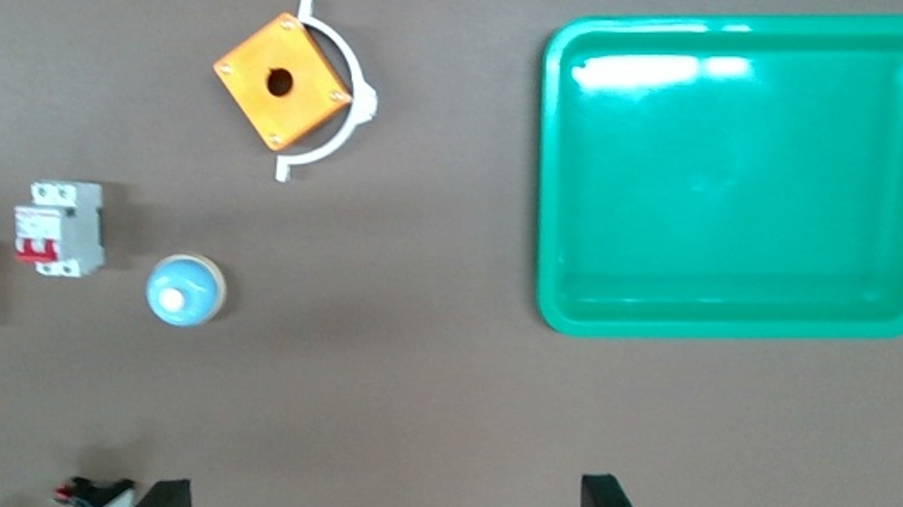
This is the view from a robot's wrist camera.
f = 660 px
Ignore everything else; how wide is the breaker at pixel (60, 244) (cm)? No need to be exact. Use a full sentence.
Edge to edge, the breaker at pixel (60, 244) spans 7 cm.
